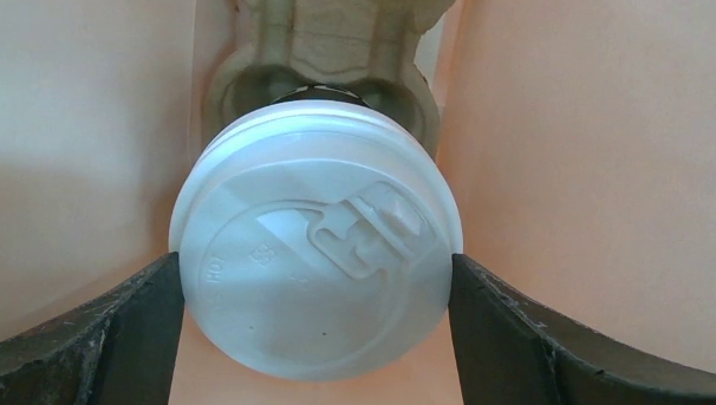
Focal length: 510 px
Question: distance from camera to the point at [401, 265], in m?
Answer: ~0.134 m

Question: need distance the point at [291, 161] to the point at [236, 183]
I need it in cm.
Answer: ~1.4 cm

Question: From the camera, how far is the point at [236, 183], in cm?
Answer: ~12.1 cm

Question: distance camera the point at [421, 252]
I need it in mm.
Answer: ~132 mm

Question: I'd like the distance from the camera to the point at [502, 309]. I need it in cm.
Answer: ~10.4 cm

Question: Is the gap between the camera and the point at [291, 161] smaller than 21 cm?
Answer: Yes

